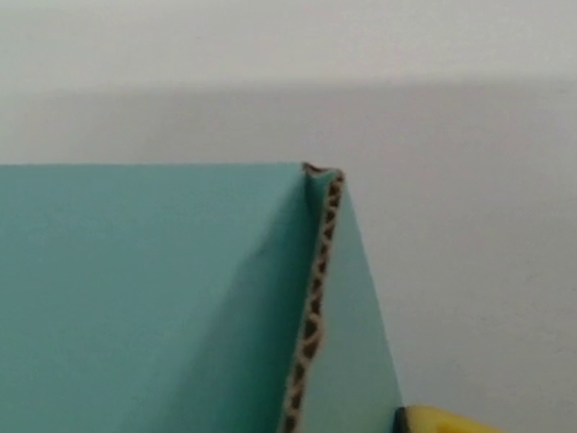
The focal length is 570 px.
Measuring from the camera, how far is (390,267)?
0.491ft

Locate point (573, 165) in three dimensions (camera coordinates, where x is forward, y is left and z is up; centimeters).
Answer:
(13.8, -7.3, 1.3)

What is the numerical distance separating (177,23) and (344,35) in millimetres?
69

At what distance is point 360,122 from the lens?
0.17 m

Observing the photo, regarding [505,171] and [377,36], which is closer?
[505,171]

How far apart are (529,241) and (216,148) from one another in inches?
4.02

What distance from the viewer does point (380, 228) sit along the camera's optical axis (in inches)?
6.09

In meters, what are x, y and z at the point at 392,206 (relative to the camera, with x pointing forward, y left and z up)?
(0.155, -0.029, 0.003)

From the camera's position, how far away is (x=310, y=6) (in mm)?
193

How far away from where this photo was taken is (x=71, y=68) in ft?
0.76

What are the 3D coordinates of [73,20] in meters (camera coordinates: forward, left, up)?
(0.243, 0.088, 0.080)

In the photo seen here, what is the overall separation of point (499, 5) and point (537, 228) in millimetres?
71

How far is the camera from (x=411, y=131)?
0.16m

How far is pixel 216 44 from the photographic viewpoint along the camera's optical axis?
8.06 inches

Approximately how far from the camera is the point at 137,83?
8.43 inches

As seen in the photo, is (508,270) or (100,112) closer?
(508,270)

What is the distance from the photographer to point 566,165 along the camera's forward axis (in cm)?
13.9

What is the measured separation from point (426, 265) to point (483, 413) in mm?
39

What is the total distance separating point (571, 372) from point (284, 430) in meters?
0.09

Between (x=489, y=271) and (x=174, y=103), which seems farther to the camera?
(x=174, y=103)

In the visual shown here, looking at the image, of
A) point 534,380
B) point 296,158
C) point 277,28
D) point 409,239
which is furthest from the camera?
point 277,28

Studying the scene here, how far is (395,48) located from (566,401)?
0.366ft

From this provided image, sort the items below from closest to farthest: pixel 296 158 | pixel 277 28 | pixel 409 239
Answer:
pixel 409 239 → pixel 296 158 → pixel 277 28
